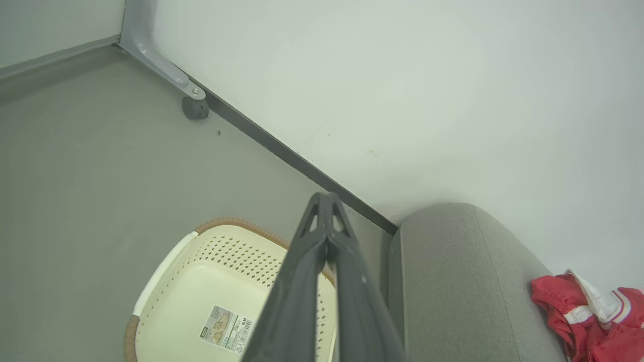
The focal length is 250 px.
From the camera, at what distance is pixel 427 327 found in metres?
0.52

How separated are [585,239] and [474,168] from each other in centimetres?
47.5

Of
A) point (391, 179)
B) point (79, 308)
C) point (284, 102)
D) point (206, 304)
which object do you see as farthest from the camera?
point (391, 179)

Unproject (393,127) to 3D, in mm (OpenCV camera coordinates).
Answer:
(175, -161, 613)

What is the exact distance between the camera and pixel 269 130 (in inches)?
27.11

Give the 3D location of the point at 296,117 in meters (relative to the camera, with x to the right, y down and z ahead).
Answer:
(-0.070, -0.195, 0.646)

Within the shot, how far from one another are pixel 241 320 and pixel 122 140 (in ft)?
1.41

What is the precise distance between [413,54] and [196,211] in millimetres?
555

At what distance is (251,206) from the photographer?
60.0 centimetres

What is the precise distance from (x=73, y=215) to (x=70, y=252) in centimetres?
6.2

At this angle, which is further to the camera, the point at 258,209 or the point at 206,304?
the point at 258,209

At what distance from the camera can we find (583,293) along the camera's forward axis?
1.484 ft

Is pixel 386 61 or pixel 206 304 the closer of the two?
pixel 206 304

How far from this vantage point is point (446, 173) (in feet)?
2.21

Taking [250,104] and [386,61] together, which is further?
[250,104]

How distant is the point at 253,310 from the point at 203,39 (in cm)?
60.6

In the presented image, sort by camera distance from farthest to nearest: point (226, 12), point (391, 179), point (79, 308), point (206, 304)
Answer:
point (391, 179) > point (226, 12) > point (206, 304) > point (79, 308)

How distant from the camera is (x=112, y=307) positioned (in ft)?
1.17

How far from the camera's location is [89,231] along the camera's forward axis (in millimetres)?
379

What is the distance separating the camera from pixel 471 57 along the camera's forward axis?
0.48 meters

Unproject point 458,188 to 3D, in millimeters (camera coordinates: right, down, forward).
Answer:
(391, -8, 703)

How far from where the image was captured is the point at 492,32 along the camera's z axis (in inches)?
17.43

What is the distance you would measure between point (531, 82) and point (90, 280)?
2.851 feet
